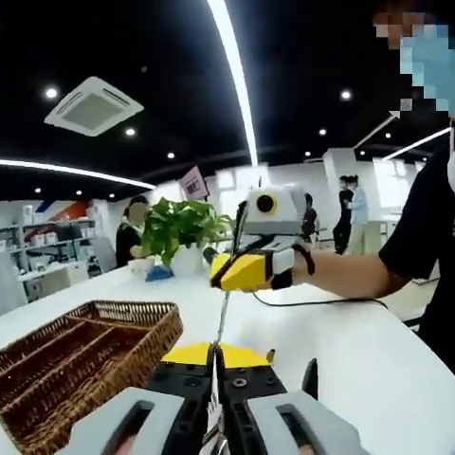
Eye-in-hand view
In reality, the potted plant seen at 179,227 is 0.25 metres wide.
The bare forearm seen at 354,277 and the potted plant seen at 179,227 are 0.56 metres apart.
The range from the camera to the bare forearm seen at 354,277 is 0.30 metres.
